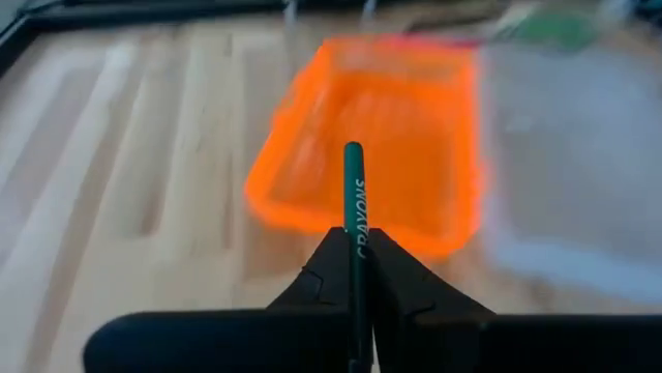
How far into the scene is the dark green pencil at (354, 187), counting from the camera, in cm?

The camera is 10.9 centimetres from the dark green pencil at (354, 187).

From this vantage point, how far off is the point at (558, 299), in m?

Around 0.189 metres.

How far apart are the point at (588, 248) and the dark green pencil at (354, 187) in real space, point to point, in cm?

approx 19.3 centimetres

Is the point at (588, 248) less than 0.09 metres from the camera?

no

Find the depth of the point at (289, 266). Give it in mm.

200 millimetres, roughly.

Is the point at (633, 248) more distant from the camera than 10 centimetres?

yes

